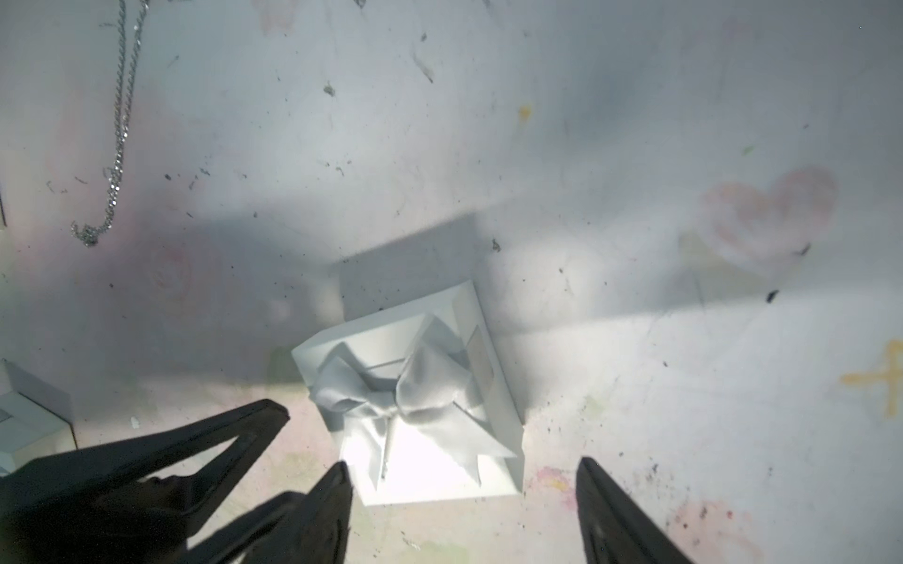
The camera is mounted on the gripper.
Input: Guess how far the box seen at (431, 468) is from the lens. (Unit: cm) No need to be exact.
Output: 11
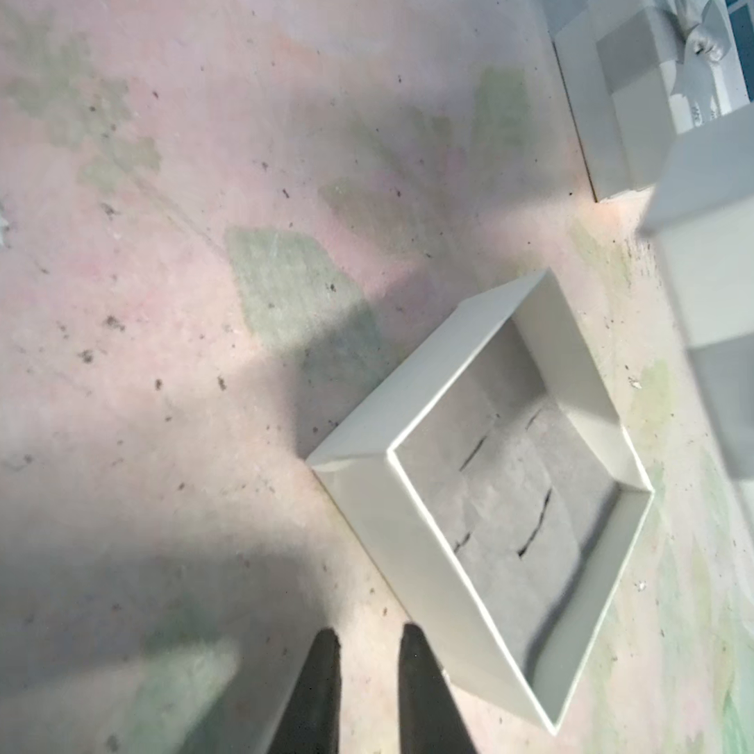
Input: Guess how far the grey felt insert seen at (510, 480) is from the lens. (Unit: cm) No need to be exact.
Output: 14
